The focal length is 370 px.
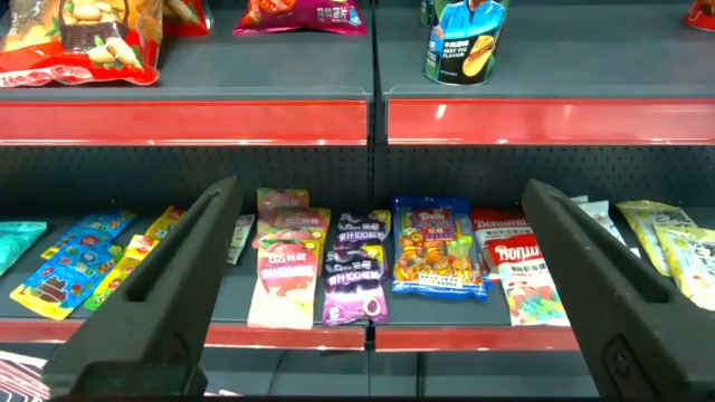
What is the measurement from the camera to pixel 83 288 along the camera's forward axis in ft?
2.20

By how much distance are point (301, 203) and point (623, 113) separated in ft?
1.95

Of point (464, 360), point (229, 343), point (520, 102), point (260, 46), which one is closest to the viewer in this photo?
point (520, 102)

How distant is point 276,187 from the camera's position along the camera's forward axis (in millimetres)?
772

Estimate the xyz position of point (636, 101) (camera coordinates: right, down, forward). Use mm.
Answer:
(239, -93, 311)

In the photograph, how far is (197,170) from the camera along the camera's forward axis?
741 millimetres

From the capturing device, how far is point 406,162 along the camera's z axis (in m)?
0.73

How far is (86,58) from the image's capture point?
1.115 ft

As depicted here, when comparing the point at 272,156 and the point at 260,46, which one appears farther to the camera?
the point at 272,156

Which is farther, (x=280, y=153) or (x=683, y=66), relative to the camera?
(x=280, y=153)

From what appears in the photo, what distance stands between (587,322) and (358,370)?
3.068ft

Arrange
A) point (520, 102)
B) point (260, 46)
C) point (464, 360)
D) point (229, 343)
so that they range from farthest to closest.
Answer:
point (464, 360), point (229, 343), point (260, 46), point (520, 102)

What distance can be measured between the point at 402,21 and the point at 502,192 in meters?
0.45

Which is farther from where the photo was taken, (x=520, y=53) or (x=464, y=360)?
(x=464, y=360)

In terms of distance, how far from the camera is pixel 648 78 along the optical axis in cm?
33.2

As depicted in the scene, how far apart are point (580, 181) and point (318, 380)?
77.1 cm

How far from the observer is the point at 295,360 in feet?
3.14

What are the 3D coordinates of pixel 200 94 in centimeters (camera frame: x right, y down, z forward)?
(-14.0, -10.3, 32.3)

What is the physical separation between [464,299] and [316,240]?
0.936ft

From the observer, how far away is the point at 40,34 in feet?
1.13

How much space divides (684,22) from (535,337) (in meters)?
0.49

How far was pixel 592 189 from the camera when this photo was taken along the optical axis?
0.78m

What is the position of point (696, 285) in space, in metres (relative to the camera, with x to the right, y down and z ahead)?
(0.592, 0.132, 0.636)
